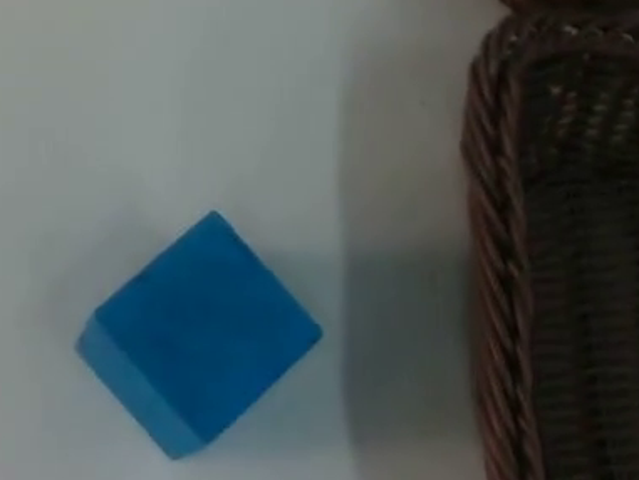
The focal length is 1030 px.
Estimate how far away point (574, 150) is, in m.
0.374
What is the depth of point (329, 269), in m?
0.360
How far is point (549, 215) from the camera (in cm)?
37.0
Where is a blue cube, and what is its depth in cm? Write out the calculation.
Position in the image: (202, 333)
Opposite edges: (139, 272), (254, 403)
Size in pixels = √((254 − 139)² + (403 − 272)²) = 174 px
Real size ≈ 4.9 cm
Distance from the camera = focal length × real size ÷ size in pixels = 1030 × 4.9 ÷ 174 = 29.0 cm
